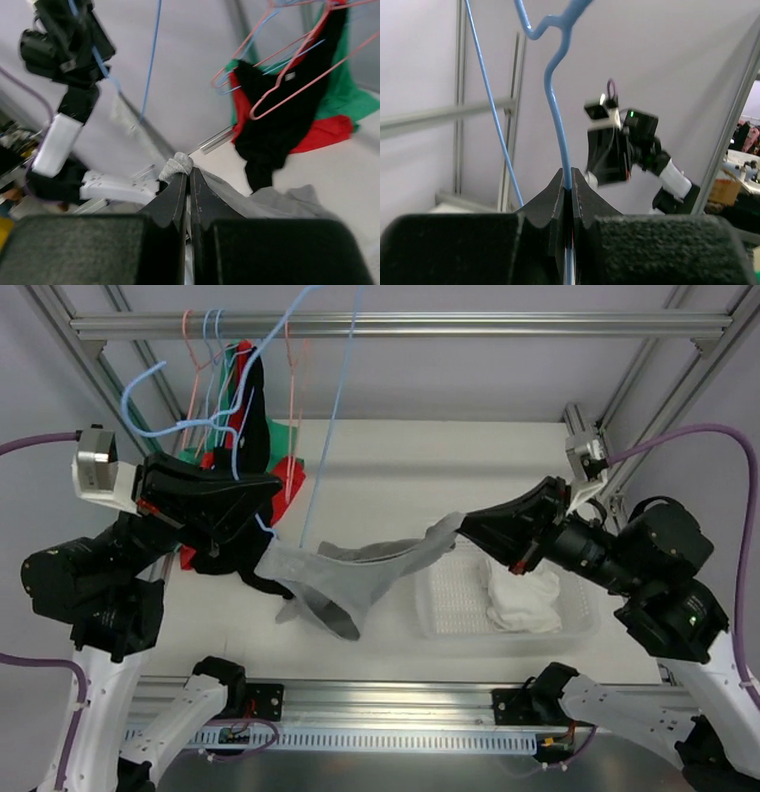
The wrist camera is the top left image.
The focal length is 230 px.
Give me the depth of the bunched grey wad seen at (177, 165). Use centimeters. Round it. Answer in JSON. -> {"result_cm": 14}
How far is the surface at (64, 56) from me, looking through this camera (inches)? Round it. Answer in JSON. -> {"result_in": 13}
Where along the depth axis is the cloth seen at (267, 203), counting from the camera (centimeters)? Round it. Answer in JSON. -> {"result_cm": 63}
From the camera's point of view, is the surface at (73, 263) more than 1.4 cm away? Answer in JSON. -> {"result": true}
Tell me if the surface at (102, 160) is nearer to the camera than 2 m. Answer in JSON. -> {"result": true}
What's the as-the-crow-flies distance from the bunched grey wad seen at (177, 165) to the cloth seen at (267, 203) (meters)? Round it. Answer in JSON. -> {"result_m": 0.56}
